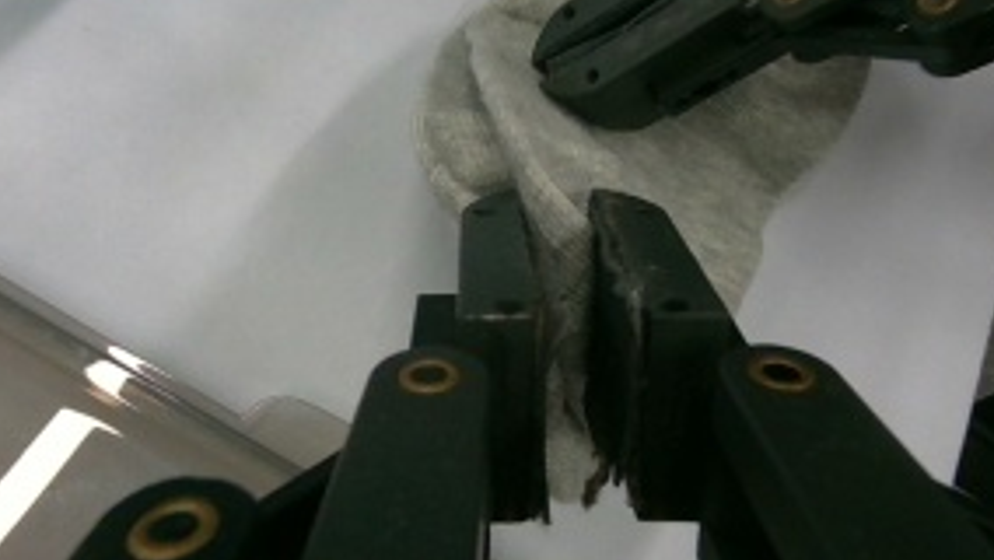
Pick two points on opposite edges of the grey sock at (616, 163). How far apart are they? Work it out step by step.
Real size ≈ 8.3 cm
Opposite edges: (455, 31), (750, 273)
Size in the image = sqrt((750 - 455)^2 + (273 - 31)^2) = 382 px
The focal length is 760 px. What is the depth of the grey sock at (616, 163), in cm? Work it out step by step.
Depth = focal length * real size / size in the image = 760 * 8.3 / 382 = 16.5 cm
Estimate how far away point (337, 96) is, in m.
0.164
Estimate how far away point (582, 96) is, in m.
0.140
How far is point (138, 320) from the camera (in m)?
0.138
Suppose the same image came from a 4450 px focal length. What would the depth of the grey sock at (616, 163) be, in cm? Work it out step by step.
Depth = focal length * real size / size in the image = 4450 * 8.3 / 382 = 96.7 cm
